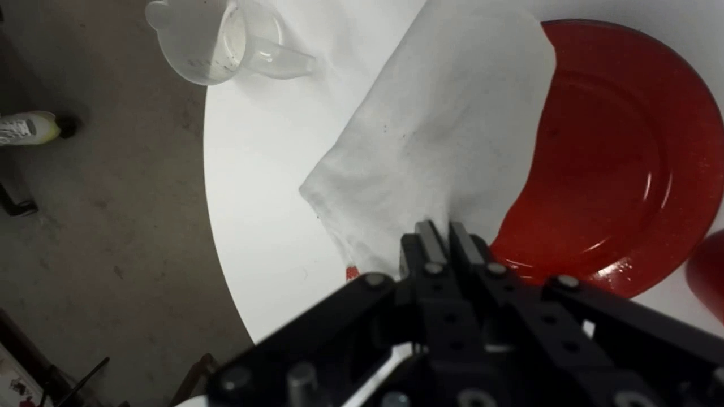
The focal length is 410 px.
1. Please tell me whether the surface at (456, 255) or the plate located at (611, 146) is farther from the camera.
The plate located at (611, 146), it's more distant.
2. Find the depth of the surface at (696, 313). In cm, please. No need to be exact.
39 cm.
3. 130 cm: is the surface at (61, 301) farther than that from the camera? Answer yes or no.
yes
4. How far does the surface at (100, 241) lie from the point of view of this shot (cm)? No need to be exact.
That's 155 cm.
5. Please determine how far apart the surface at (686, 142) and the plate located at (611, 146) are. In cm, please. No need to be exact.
Straight line: 5 cm.
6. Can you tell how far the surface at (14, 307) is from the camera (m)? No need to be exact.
Its depth is about 1.80 m.
